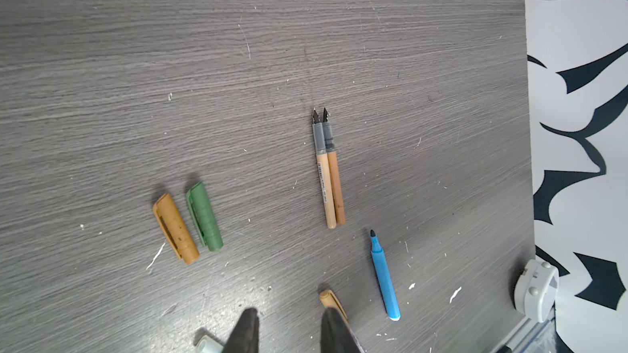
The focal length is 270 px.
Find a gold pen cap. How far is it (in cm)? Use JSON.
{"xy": [164, 208], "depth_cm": 21.6}
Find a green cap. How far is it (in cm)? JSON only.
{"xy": [199, 205], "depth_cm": 22.8}
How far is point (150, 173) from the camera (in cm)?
22.0
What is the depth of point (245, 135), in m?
0.256
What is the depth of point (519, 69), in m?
0.496
